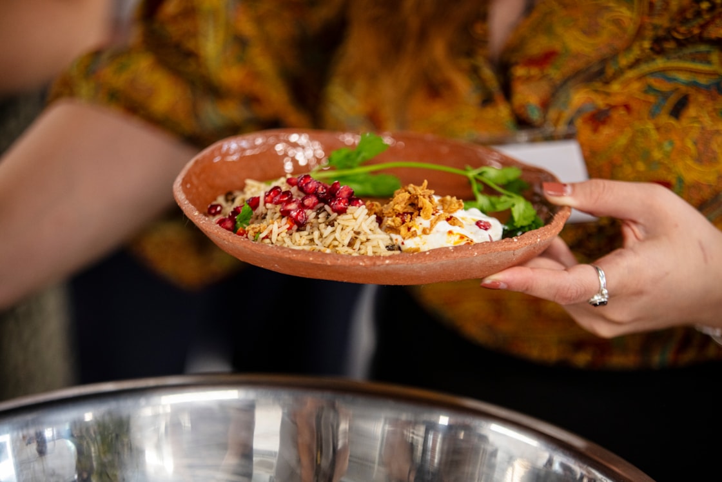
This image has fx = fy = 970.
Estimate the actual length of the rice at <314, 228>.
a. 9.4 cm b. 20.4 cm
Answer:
a.
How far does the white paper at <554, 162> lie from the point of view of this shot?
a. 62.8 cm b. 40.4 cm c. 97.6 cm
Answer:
a.
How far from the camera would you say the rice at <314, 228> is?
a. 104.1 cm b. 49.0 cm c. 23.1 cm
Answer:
b.
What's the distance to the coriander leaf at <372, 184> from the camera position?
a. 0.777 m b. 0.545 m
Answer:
b.
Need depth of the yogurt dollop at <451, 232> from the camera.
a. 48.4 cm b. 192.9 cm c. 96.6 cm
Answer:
a.
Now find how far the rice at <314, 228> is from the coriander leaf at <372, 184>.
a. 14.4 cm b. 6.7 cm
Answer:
b.
